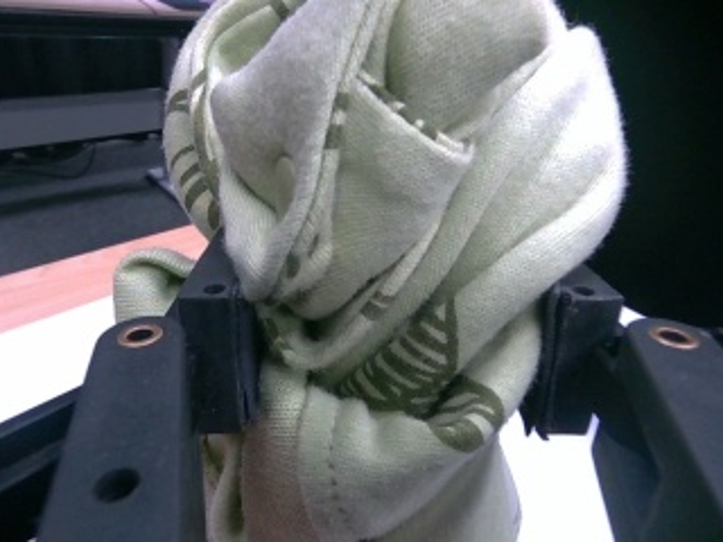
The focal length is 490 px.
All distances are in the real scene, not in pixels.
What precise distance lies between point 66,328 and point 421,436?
15.21 inches

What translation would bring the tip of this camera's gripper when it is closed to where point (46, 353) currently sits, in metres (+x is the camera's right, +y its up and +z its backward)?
(-0.239, -0.059, -0.240)

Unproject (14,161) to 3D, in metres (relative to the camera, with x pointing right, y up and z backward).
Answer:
(-1.190, 0.376, -1.623)

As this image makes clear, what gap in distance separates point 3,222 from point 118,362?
65.76 inches

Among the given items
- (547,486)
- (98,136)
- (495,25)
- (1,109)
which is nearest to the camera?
(495,25)

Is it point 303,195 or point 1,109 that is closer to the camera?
point 303,195

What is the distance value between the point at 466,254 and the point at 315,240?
0.023 metres

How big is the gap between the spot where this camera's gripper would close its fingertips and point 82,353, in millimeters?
335

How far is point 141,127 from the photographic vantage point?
1.609 metres

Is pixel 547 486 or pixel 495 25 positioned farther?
pixel 547 486

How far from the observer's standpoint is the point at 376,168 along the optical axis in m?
0.068

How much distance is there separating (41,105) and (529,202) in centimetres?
168.1

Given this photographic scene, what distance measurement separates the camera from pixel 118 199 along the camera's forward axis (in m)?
1.602

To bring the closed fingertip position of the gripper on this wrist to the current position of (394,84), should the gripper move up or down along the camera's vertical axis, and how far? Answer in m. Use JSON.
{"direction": "up", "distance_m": 0.027}

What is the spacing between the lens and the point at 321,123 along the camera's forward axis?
0.066 m

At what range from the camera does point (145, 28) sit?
105.3cm

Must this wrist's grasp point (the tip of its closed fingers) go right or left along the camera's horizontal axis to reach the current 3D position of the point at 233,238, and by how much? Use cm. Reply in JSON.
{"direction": "left", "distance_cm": 2.6}

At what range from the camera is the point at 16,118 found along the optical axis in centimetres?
134.9

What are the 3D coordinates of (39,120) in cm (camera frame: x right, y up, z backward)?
(-94.5, 44.1, -139.2)

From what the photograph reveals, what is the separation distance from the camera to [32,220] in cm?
142.5

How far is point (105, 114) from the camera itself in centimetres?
150.6

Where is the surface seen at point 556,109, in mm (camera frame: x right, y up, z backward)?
(28, 23, -70)

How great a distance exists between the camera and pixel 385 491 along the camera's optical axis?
7.6cm

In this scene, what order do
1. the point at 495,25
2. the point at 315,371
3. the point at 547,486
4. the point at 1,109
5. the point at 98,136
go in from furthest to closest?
the point at 98,136, the point at 1,109, the point at 547,486, the point at 315,371, the point at 495,25

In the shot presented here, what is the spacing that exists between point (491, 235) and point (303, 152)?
30 mm

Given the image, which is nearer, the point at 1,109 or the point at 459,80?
the point at 459,80

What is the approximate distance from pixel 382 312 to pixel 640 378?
0.118 feet
